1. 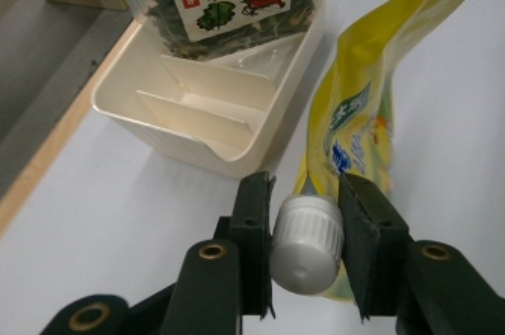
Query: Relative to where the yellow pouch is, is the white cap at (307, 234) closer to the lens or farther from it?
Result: closer
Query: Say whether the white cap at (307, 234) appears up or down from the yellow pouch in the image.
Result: down
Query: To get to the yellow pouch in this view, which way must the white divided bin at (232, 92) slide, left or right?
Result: right
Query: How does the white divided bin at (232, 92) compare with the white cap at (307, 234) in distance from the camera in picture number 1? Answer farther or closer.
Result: farther
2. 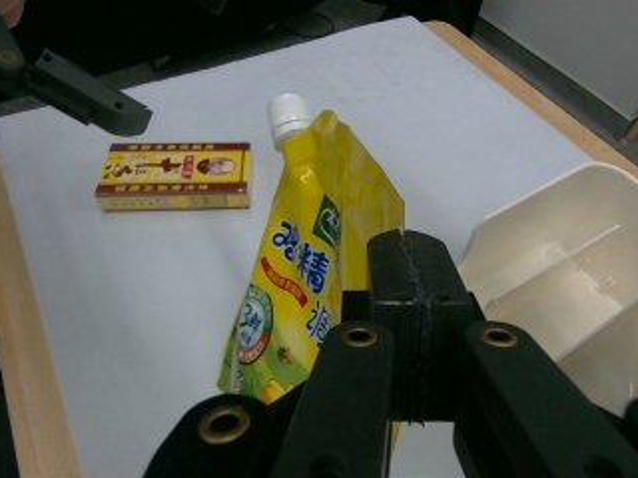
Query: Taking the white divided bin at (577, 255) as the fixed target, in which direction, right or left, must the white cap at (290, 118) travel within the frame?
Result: right
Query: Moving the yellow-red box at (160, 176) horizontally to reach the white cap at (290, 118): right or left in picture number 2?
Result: right
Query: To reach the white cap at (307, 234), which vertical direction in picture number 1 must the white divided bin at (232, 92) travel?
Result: down
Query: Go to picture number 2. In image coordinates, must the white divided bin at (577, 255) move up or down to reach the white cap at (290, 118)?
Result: up
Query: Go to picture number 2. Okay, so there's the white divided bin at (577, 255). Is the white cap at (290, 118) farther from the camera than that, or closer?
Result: closer
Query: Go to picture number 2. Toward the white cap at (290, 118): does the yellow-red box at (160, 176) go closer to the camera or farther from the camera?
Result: closer
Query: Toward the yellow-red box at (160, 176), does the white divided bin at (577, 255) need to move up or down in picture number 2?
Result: up
